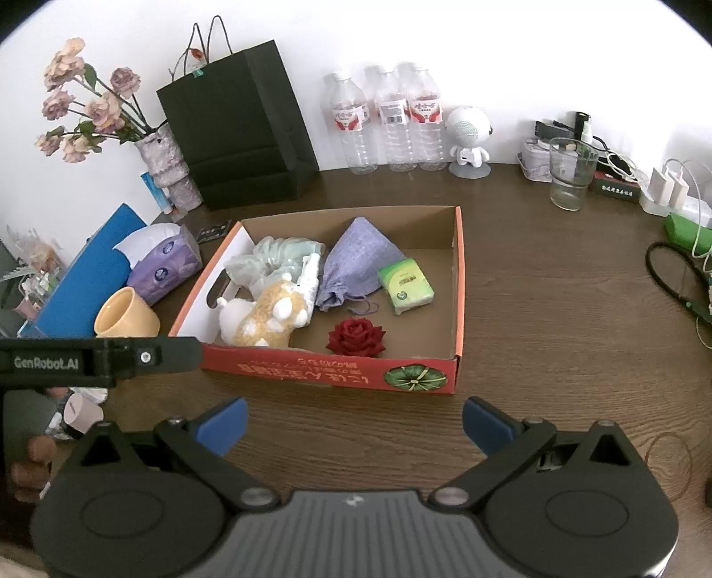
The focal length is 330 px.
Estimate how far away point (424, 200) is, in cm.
54.6
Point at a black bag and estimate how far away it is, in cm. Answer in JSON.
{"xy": [236, 121], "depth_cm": 50.8}
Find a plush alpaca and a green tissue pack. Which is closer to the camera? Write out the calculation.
Plush alpaca: at (265, 322), depth ≈ 35.1 cm
Green tissue pack: at (409, 290), depth ≈ 39.0 cm
Depths: 35.1 < 39.0
Closer to the camera: plush alpaca
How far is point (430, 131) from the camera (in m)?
0.534
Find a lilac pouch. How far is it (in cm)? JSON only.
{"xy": [174, 259], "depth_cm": 50.4}
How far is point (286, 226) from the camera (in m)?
0.482
